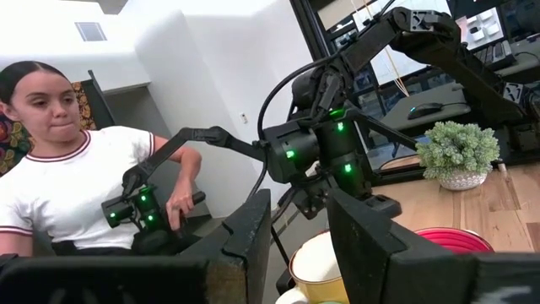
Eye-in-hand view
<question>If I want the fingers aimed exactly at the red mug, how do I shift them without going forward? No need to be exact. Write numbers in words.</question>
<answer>Sixteen centimetres right, eleven centimetres down.</answer>
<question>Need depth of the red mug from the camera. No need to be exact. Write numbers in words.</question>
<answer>Twenty-five centimetres.</answer>
